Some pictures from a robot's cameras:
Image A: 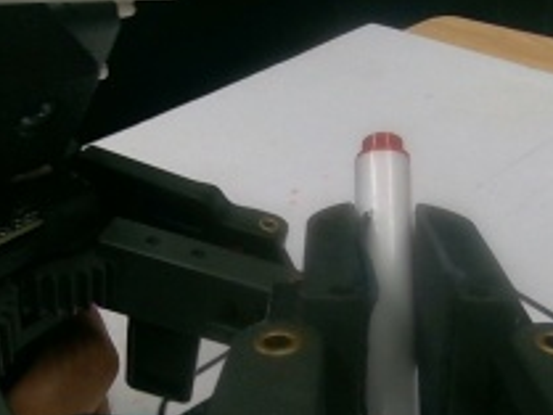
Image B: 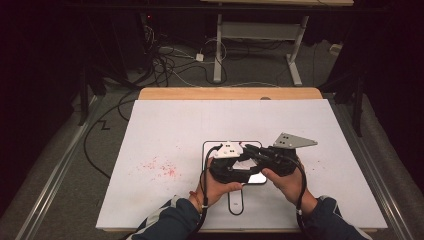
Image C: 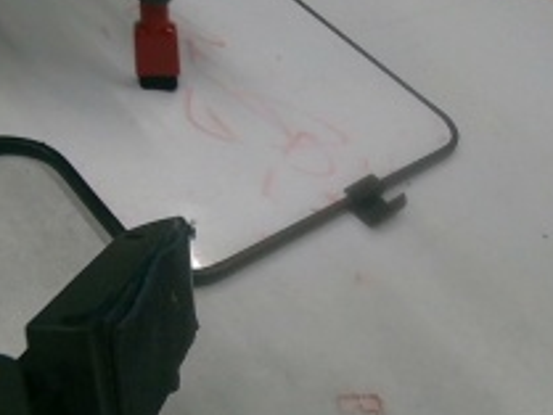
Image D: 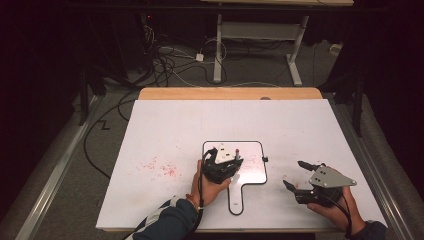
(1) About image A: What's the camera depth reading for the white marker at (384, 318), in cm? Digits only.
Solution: 9.5
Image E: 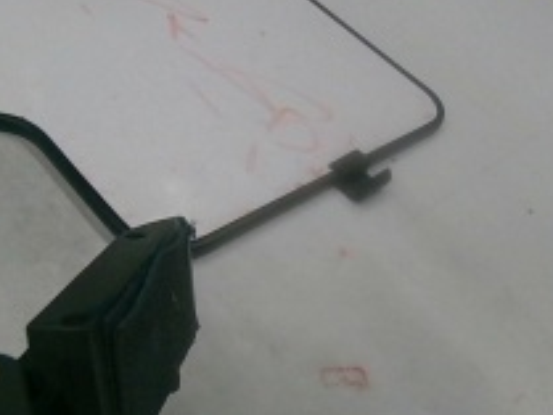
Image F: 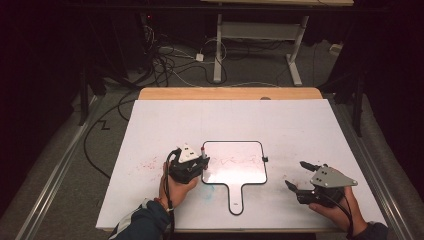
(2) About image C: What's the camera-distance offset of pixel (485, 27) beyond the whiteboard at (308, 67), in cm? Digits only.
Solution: 7.7
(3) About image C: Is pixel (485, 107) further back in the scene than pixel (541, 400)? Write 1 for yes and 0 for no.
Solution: 1
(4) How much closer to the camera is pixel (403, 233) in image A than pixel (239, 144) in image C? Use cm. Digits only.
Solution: 12.7
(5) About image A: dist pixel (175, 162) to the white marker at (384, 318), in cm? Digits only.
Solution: 34.4
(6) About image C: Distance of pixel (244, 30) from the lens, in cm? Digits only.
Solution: 28.3
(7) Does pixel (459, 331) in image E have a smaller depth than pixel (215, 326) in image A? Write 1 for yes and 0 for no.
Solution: 0
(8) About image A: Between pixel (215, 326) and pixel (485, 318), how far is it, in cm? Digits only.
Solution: 8.6
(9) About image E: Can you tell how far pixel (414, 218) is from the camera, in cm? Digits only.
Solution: 21.8
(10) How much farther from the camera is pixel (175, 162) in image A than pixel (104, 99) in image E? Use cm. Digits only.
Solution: 20.3
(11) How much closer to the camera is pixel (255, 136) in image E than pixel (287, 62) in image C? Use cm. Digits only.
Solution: 4.7
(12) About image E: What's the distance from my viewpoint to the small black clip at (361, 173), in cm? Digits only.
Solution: 22.4
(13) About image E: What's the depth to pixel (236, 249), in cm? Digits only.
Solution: 19.0
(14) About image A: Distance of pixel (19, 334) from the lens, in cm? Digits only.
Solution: 12.9
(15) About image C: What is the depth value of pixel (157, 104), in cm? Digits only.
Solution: 23.4
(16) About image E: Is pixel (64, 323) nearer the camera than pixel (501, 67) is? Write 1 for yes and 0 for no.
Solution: 1
